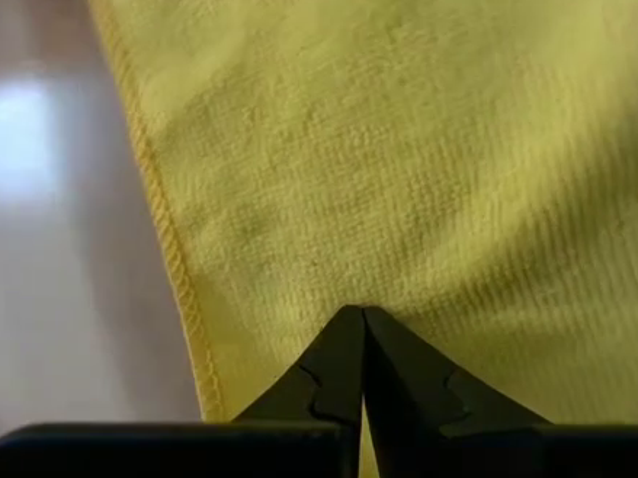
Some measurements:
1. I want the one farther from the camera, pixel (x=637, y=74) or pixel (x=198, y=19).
Pixel (x=198, y=19)
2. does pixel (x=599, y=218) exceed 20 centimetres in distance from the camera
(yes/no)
No
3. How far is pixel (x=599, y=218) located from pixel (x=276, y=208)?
6.5 centimetres
